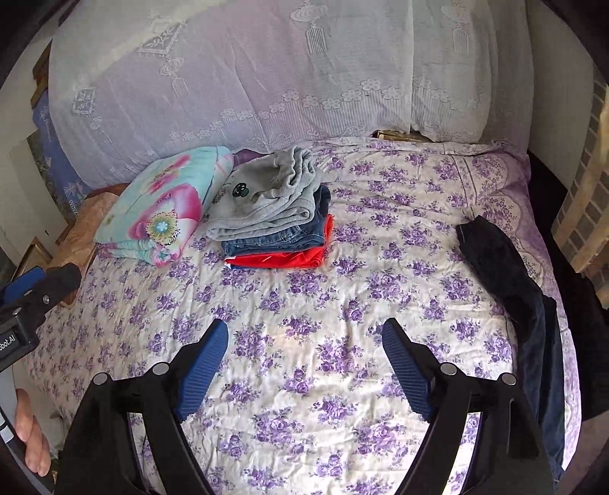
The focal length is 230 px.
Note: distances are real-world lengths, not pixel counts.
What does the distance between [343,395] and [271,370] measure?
128 mm

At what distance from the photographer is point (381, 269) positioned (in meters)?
0.459

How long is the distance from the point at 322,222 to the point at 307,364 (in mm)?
267

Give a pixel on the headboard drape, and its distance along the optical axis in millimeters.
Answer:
(267,76), 505 millimeters

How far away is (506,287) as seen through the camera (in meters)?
0.346

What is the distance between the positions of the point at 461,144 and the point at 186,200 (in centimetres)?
79.7

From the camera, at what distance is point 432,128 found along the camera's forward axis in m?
0.521

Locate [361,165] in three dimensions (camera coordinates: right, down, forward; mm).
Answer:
(147, -248, 574)

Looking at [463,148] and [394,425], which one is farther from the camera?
[463,148]

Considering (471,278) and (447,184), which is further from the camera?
(447,184)

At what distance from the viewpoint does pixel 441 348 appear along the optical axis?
0.339m

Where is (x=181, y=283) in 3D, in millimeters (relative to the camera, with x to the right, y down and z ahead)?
(-295, 58, 498)

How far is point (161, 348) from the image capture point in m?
0.399

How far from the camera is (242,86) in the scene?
0.535 metres

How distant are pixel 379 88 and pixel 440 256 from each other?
1.447 feet

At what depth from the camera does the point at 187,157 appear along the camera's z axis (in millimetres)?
658

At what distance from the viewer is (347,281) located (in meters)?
0.456

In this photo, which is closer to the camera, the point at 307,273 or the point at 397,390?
the point at 397,390
